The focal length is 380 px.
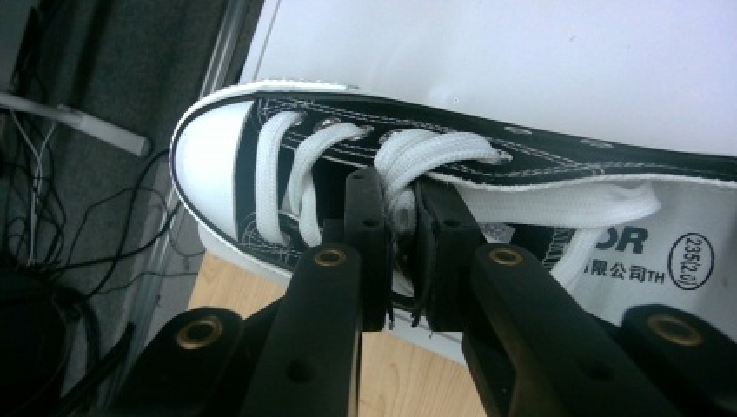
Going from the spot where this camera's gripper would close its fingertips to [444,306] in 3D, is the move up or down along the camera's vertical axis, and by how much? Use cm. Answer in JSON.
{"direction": "down", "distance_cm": 2.8}

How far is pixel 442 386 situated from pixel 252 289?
22.1 centimetres

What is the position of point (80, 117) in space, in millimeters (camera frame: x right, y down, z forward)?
(-1121, -357, 1457)

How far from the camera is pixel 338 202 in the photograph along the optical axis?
0.497 feet

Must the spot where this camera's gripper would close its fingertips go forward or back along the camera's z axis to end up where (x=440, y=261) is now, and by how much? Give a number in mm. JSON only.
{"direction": "back", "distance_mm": 21}

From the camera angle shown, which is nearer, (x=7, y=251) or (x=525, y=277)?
(x=525, y=277)

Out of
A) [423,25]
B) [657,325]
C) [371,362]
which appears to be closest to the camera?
[657,325]

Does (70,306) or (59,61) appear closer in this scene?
(70,306)

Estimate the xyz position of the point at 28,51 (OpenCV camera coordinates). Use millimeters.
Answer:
(-1444, -670, 1594)

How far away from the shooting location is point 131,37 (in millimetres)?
1464

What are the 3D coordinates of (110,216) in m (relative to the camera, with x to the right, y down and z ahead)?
(-0.995, 0.029, 1.443)

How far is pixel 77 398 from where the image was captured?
1.258m

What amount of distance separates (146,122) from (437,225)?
160.5 centimetres

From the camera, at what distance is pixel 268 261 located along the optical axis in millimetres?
165

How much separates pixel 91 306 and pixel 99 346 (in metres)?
0.157

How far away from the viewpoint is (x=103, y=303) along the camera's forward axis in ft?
4.715

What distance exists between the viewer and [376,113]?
150 mm

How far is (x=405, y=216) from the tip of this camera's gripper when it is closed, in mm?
11

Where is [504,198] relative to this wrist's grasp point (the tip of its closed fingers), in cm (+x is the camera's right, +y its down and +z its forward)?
(4.1, 0.1, 2.0)

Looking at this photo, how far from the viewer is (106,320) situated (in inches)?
56.18

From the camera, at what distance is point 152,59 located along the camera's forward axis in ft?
4.668

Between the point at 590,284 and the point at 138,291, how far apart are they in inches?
61.85

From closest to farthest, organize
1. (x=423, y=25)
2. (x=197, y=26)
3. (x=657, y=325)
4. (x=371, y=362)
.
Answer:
(x=657, y=325)
(x=423, y=25)
(x=371, y=362)
(x=197, y=26)

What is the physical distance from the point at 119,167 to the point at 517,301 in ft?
5.587

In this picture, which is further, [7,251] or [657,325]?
[7,251]

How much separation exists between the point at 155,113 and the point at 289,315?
5.229ft

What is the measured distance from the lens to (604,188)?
124 mm
